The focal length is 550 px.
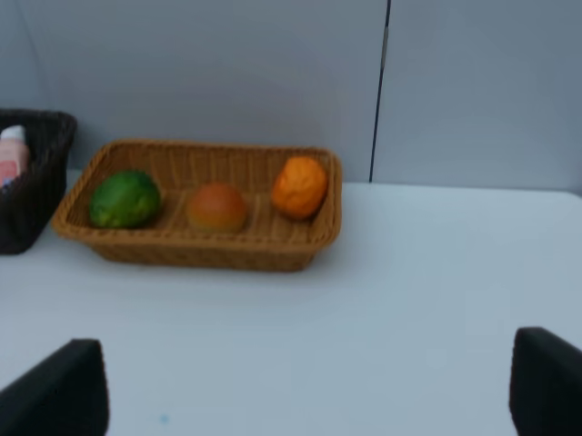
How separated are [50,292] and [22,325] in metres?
0.05

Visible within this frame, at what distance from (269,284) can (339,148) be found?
0.23 meters

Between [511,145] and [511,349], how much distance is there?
0.29m

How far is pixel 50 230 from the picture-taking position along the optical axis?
671mm

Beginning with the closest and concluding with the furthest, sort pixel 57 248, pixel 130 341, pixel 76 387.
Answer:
pixel 76 387
pixel 130 341
pixel 57 248

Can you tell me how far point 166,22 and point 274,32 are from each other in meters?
0.12

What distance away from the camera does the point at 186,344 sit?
525mm

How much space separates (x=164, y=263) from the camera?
609 mm

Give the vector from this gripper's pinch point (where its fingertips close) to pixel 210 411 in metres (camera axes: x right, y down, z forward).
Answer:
(-0.072, 0.130, 0.347)

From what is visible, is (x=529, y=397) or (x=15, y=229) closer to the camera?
(x=529, y=397)

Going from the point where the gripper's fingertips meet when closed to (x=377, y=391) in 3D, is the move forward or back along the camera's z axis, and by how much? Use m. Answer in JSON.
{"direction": "forward", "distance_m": 0.363}

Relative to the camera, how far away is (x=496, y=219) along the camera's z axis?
68.8cm

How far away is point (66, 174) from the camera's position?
0.70 metres

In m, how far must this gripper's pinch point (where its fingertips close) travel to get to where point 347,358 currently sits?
0.41

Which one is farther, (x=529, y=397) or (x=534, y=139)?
(x=534, y=139)

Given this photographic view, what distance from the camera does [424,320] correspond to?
1.807 ft

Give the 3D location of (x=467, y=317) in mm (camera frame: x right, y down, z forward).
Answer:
(179, 96, 554)

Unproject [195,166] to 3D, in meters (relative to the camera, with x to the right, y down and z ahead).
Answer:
(-0.122, -0.072, 0.709)

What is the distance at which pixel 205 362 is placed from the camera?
0.51 meters

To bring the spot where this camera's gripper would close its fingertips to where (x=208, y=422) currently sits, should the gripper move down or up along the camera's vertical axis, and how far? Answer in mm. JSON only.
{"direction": "down", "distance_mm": 136}

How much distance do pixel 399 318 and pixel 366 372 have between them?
7.9 cm

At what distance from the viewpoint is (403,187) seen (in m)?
0.75

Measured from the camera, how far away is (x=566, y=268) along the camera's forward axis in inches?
24.16

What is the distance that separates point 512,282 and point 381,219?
0.17 m

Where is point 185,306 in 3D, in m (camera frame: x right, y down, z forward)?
(-0.108, 0.087, 0.566)

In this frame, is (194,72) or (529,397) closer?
(529,397)

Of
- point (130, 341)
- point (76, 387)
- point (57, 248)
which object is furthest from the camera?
point (57, 248)
